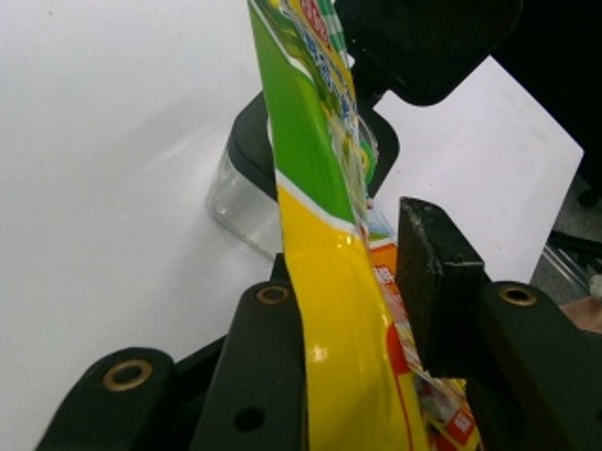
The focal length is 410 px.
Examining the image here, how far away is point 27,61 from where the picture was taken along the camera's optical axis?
9.68 inches

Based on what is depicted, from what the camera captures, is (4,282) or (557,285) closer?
(4,282)

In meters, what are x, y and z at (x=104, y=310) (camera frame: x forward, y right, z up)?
(0.216, -0.100, -0.044)

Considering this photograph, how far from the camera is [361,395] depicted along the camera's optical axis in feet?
0.221

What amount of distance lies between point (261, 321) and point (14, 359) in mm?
183

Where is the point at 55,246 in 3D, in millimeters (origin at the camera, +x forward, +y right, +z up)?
(219, -126, -11)

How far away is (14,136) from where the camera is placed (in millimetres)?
230

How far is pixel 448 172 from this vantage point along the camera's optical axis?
33.6cm

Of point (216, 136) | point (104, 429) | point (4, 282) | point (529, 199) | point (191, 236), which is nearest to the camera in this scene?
point (104, 429)

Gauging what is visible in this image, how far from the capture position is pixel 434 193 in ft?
1.063

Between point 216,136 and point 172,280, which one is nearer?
point 172,280

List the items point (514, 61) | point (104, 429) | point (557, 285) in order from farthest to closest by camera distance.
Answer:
point (557, 285)
point (514, 61)
point (104, 429)

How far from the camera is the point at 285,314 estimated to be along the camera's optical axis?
0.073 meters

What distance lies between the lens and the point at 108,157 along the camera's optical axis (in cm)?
24.3

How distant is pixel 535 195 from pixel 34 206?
38.5 cm

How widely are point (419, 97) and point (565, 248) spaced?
4.528 feet

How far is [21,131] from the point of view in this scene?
0.232 metres

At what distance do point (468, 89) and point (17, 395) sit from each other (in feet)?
1.320

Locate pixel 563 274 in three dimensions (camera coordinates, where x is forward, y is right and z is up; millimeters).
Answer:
(1310, 881, -165)

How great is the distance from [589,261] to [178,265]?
5.159 feet

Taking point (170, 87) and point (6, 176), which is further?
point (170, 87)

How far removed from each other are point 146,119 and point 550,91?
122.0 cm

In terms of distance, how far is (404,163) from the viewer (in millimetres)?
323
